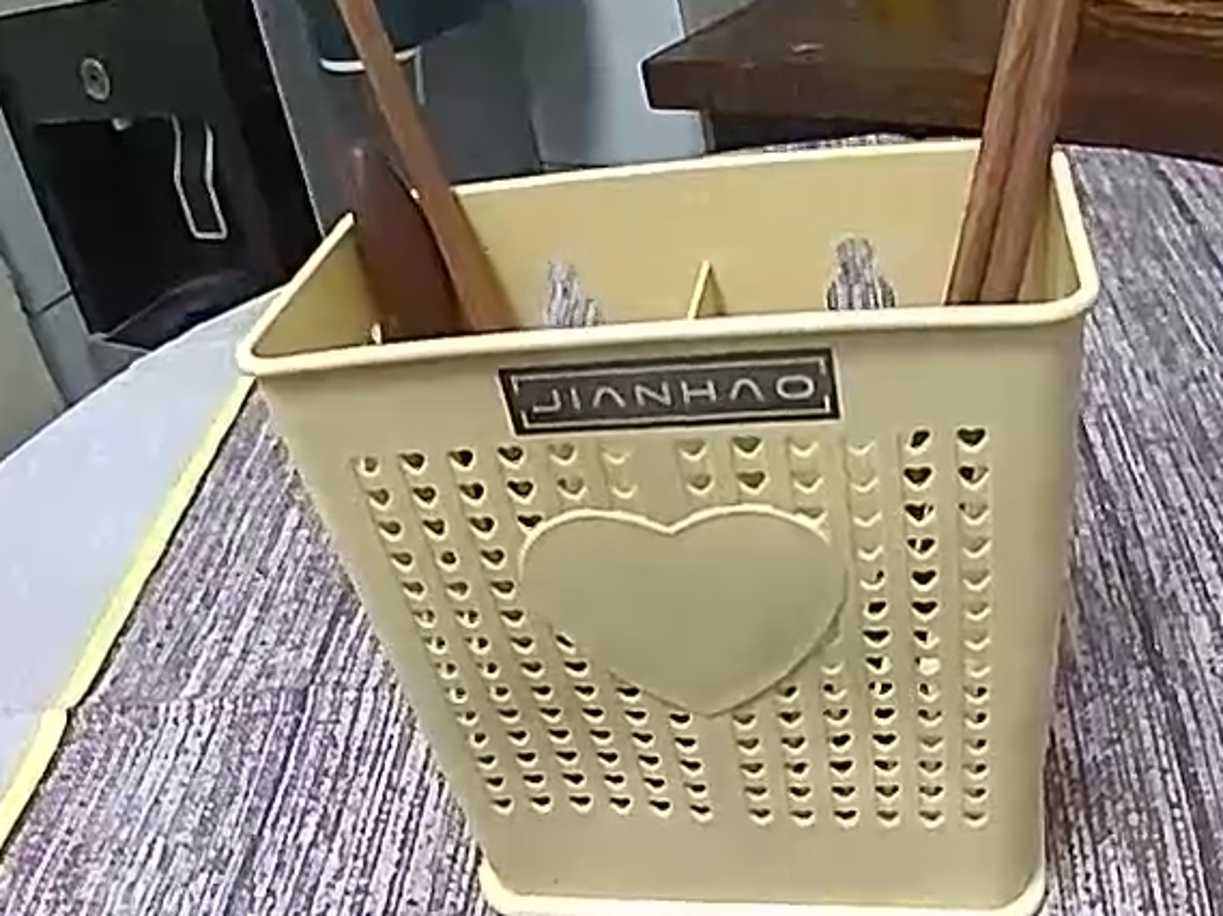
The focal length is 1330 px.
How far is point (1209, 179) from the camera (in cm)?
53.1
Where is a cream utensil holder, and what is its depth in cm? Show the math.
Pixel: (718, 573)
Edges: (320, 519), (1070, 542)
Size in pixels = √((1070 − 320)² + (542 − 519)²) = 750 px
True size ≈ 12.9 cm
Depth = focal length × true size / size in pixels = 1330 × 12.9 / 750 = 22.9 cm
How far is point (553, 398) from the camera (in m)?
0.203
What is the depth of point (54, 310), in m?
1.045
